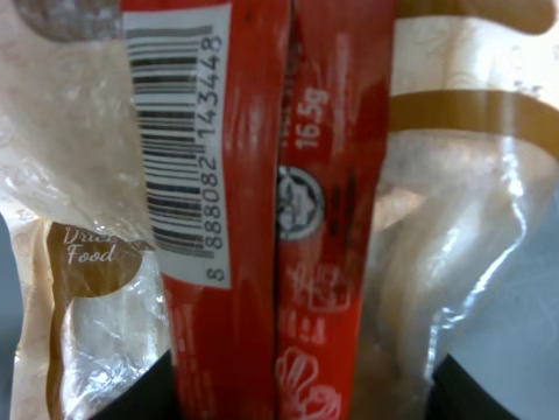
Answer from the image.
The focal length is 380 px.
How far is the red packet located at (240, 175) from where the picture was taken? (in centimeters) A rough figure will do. Approx. 6 cm
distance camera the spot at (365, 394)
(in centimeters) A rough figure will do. Approx. 7 cm
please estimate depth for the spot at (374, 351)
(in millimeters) Approx. 74 mm
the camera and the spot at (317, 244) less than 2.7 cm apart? No
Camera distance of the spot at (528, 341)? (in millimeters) Approx. 124 mm
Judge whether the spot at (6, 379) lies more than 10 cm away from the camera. Yes
